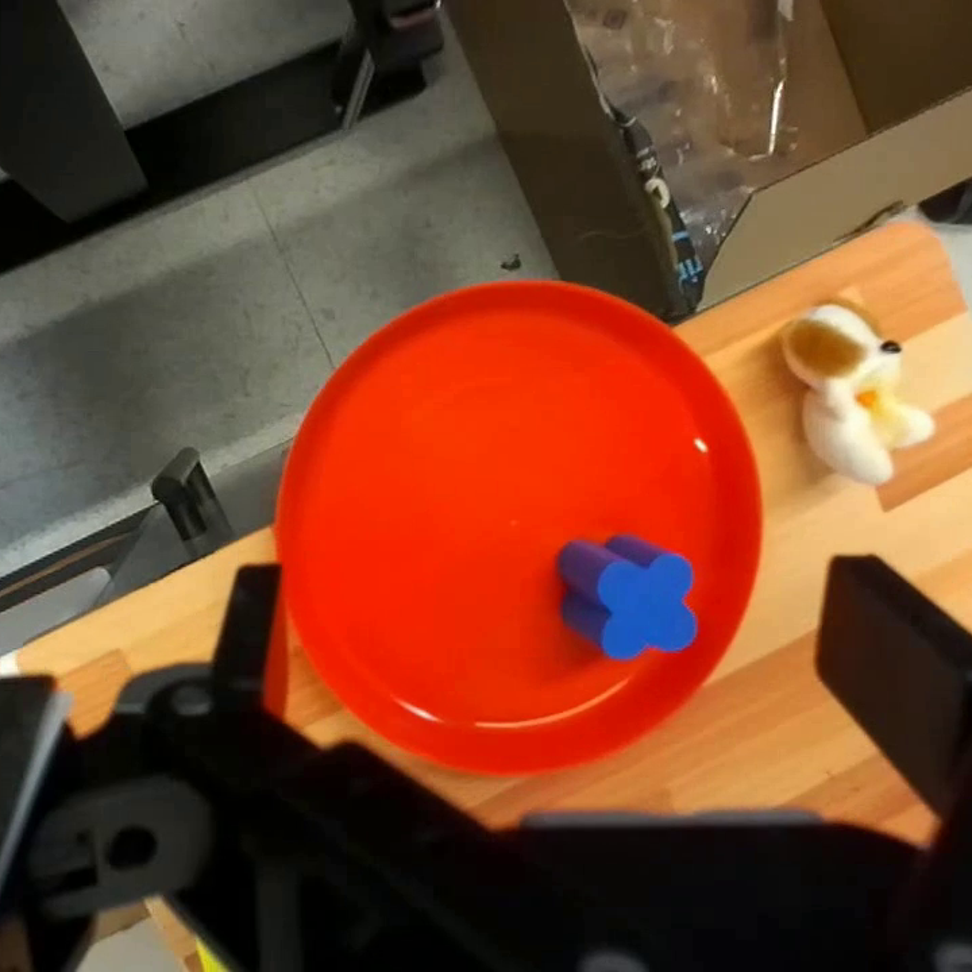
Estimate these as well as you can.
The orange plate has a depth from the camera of 37.8 cm.
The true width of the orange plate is 17.9 cm.
